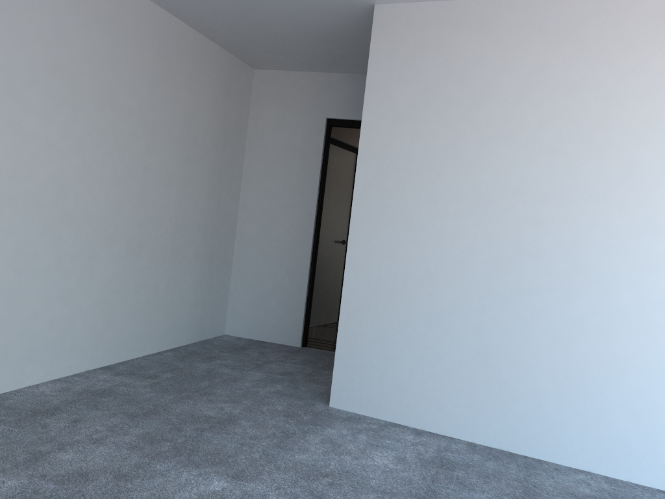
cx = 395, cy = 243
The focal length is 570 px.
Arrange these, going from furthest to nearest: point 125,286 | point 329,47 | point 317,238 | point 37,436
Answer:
point 317,238 → point 329,47 → point 125,286 → point 37,436

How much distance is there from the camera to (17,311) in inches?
124

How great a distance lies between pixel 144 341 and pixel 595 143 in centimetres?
340

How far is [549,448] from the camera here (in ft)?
9.96

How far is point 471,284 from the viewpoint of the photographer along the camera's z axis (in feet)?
10.6

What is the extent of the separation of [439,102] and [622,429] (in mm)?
2026

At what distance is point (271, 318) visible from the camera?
5260mm

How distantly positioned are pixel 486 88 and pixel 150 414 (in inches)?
101

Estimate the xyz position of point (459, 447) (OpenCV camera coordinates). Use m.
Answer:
(0.34, 1.10, 3.08)

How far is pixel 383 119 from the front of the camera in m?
3.47

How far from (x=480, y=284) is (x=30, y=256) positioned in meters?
2.52

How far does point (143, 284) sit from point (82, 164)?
1.03 m

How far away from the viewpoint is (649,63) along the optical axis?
2.91 metres

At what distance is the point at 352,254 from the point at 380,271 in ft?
0.71

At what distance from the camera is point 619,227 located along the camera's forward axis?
2940 mm

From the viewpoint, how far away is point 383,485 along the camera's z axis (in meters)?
2.51

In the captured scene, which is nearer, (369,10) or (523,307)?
(523,307)

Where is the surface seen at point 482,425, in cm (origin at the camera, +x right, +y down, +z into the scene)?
(49, 101, 318)

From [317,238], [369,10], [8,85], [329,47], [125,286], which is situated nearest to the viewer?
[8,85]

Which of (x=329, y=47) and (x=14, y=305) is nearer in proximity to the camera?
(x=14, y=305)

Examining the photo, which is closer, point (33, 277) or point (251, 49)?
point (33, 277)

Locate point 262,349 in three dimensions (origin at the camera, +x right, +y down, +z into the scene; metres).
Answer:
(-1.15, 0.91, 4.93)

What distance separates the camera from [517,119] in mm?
3161
